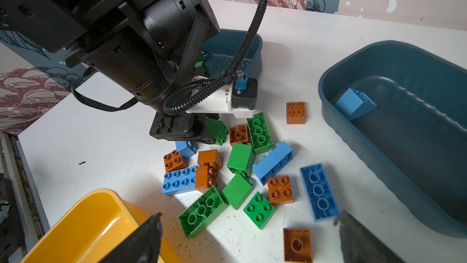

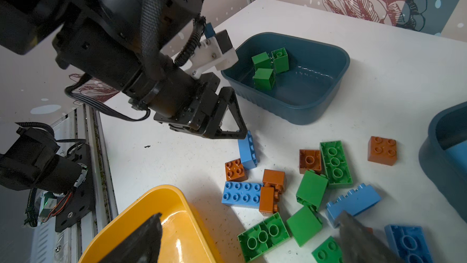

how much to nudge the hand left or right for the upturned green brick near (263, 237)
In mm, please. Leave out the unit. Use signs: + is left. -18
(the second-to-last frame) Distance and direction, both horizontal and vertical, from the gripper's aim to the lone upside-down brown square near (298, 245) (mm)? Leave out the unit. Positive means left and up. [-57, -132]
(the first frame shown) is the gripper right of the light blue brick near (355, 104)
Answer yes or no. no
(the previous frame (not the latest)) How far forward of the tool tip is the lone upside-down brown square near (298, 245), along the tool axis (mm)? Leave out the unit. 64
